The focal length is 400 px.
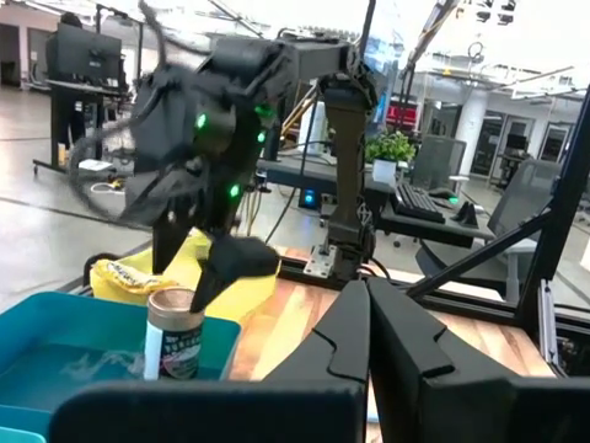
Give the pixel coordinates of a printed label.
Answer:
(175, 335)

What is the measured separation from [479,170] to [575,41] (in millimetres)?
1686

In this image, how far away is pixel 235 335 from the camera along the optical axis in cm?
49.2

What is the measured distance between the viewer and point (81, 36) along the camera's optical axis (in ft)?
12.85

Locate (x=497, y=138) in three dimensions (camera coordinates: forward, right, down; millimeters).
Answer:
(4586, 2431, -999)

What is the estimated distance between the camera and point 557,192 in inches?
26.28

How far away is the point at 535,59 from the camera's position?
4.26 meters

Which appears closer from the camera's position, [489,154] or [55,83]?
[55,83]

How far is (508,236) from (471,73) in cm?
455.0

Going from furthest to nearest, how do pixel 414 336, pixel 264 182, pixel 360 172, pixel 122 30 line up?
pixel 122 30 > pixel 264 182 > pixel 360 172 > pixel 414 336

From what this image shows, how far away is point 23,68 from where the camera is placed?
579.4 centimetres

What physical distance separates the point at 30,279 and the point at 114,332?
2305mm

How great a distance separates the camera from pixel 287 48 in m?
0.40

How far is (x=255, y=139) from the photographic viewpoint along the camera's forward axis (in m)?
0.39

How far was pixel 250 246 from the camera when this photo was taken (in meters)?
0.38

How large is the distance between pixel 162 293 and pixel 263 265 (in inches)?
5.19

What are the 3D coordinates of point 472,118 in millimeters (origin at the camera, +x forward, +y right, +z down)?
(4669, 2162, -1249)

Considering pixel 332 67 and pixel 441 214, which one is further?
pixel 441 214
